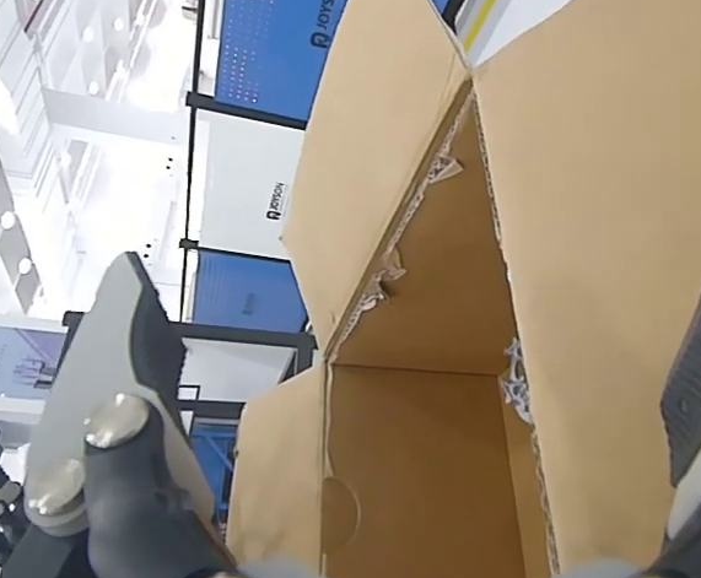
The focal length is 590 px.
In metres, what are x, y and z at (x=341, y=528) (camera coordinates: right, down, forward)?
(-0.004, 0.164, 0.442)

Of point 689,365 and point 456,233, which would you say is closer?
point 689,365

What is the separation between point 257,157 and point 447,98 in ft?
9.979

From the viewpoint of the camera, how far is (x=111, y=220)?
5895mm

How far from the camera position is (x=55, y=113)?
18.980 feet

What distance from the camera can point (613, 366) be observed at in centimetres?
15.9

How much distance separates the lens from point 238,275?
3912 mm

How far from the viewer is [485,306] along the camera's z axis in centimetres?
40.2

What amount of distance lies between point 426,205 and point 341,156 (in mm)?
105

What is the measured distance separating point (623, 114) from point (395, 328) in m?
0.285

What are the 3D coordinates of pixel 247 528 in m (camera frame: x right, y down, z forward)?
(-0.070, 0.172, 0.478)

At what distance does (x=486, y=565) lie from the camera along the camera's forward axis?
1.433 feet

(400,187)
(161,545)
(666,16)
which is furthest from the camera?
(400,187)

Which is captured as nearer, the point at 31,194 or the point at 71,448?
the point at 71,448

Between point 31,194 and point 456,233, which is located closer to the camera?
point 456,233

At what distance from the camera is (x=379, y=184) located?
34.0 centimetres

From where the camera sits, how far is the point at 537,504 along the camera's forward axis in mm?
450

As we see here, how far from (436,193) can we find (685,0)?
0.529 feet

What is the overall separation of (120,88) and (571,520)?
257.97 inches

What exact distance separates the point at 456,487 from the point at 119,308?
1.302 feet

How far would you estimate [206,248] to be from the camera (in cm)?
375.6

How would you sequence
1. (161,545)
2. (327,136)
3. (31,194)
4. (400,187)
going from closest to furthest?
1. (161,545)
2. (400,187)
3. (327,136)
4. (31,194)

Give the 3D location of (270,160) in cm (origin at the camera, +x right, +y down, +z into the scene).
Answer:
(-42.7, -63.6, 320.4)
